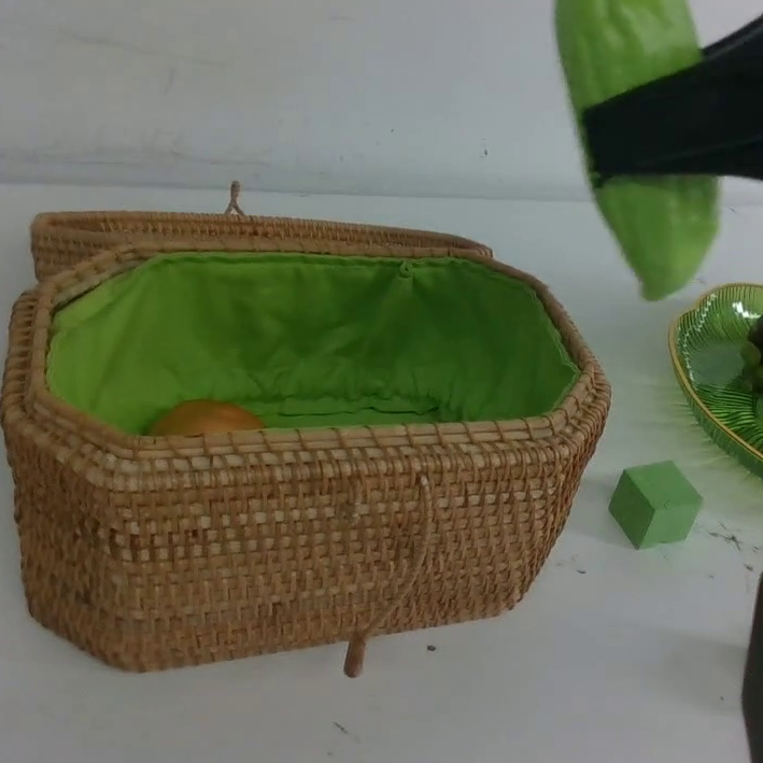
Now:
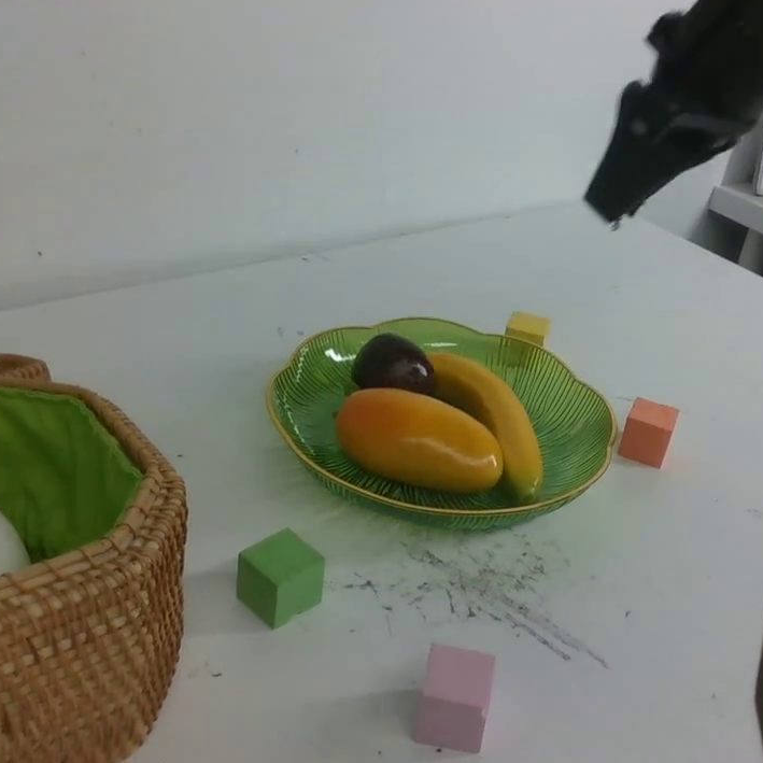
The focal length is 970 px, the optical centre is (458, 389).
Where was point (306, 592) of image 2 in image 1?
[677, 525]
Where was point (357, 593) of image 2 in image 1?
[721, 543]
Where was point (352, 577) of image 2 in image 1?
[718, 527]
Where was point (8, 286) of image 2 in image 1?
[450, 177]
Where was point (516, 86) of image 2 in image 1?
out of view
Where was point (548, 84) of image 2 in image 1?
out of view
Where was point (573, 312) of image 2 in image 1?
out of view
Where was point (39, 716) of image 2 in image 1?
[448, 553]
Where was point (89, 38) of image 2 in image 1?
out of view
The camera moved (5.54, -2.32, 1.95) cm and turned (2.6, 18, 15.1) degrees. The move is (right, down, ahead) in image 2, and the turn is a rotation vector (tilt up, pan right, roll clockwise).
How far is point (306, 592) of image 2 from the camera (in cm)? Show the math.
In image 1: (677, 525)
Lens distortion: small
With the camera's turn undone = (677, 525) rotated by (-2.6, -18, -15.1) degrees = (405, 545)
Parallax in x = 405 - 306 = 99 px
Pixels from centre = 405 - 458 = -53 px
Depth = (focal length * move right - pixels from centre * move ahead) / parallax = (970 * 5.54 - (-53) * 1.95) / 99 = (5373.8 - (-103.35)) / 99 = 5477.15 / 99 = 55.3 cm
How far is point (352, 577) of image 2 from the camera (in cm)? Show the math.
In image 1: (718, 527)
Lens distortion: small
With the camera's turn undone = (718, 527) rotated by (-2.6, -18, -15.1) degrees = (443, 535)
Parallax in x = 443 - 352 = 91 px
Pixels from centre = 443 - 458 = -15 px
Depth = (focal length * move right - pixels from centre * move ahead) / parallax = (970 * 5.54 - (-15) * 1.95) / 91 = (5373.8 - (-29.25)) / 91 = 5403.05 / 91 = 59.4 cm
